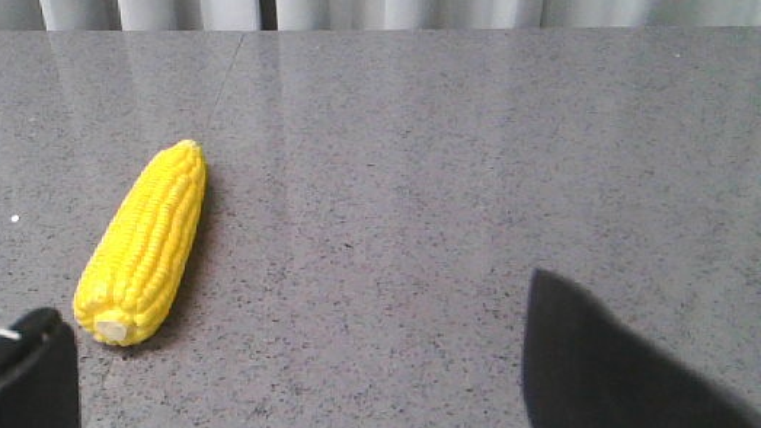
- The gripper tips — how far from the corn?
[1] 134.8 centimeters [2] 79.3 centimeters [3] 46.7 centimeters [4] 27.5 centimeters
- [4]
